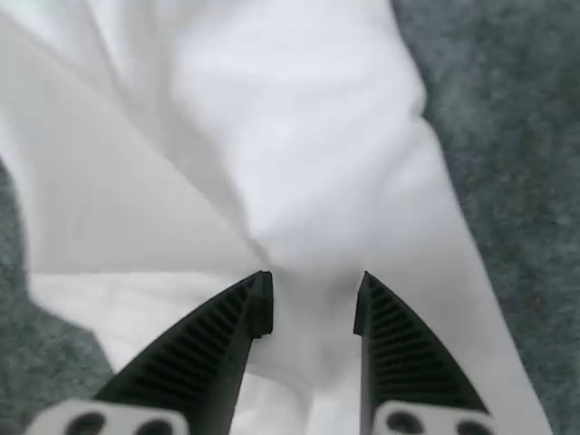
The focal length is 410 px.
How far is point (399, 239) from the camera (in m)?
0.134
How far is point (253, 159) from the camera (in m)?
0.122
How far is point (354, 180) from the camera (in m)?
0.125
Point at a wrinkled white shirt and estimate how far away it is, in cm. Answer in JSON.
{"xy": [273, 154], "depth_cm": 12.2}
